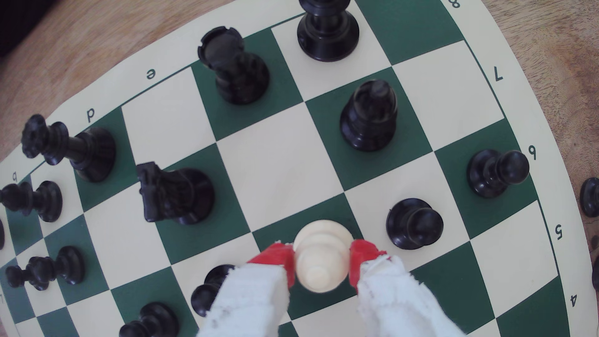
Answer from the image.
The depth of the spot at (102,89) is 15cm.
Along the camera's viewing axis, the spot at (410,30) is 15cm out.
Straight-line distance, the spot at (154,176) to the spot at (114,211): 5cm.
